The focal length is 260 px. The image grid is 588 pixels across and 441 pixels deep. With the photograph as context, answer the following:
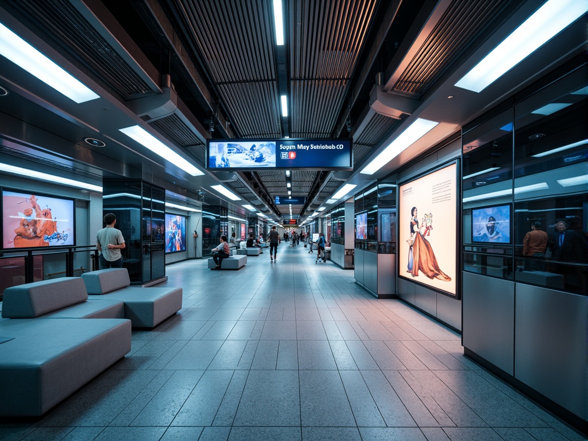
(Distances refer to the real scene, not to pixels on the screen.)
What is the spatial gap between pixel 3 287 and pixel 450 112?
26.9 feet

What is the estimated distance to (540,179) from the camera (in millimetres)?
2362

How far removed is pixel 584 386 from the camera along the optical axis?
1942mm

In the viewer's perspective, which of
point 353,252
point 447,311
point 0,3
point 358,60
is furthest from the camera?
point 353,252

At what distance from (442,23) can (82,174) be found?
323 inches

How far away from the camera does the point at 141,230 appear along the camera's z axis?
6.93 m

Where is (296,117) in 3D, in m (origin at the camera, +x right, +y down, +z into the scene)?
(0.04, -1.92, 4.85)

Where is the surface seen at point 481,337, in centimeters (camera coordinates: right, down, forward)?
(217, 135, 303)

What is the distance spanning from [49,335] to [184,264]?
10.9m

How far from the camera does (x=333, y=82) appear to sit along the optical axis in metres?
3.77

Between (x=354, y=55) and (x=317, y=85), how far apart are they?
2.57 feet

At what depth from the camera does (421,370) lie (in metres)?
2.91

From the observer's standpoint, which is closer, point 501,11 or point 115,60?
point 501,11

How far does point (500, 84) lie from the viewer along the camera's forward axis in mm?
2487

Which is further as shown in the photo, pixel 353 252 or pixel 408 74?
pixel 353 252

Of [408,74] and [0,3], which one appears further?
[408,74]

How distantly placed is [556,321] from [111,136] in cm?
597

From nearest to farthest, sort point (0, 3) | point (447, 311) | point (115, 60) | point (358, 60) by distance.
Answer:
point (0, 3) → point (115, 60) → point (358, 60) → point (447, 311)

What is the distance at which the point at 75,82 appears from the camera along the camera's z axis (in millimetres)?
2692

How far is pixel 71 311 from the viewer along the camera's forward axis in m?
3.35

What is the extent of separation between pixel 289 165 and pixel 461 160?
2.53m

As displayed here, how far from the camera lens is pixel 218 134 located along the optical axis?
6.62 meters

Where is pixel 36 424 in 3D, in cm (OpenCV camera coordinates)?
(-200, 158, 203)
